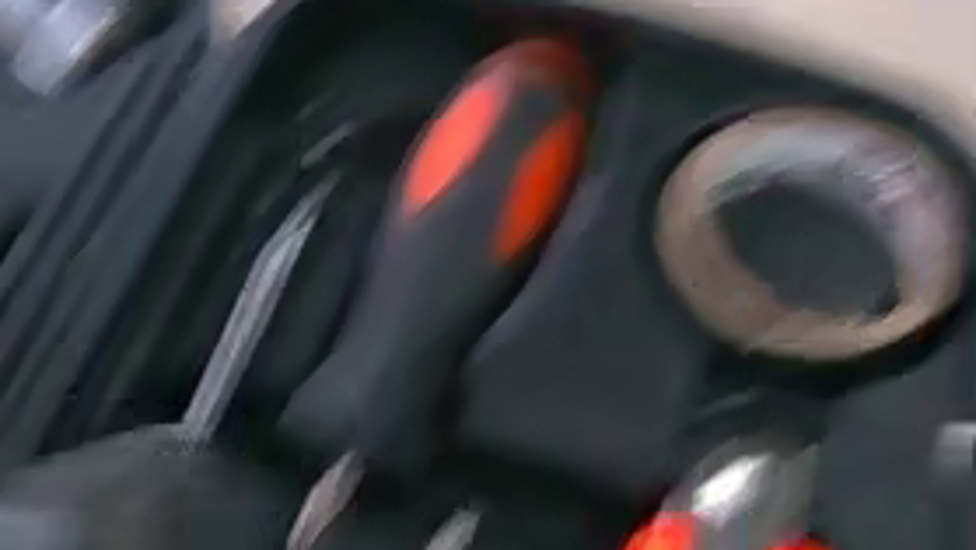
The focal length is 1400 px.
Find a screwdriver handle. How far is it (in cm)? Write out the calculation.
Pixel: (488, 180)
Edges: (386, 219), (512, 282)
Size in the image = √((512 - 386)² + (282 - 219)²) = 141 px
Real size ≈ 2.1 cm
Depth = focal length × real size / size in the image = 1400 × 2.1 / 141 = 20.9 cm
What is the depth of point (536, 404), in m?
0.202
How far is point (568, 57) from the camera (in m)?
0.234
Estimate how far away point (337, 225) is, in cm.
21.9
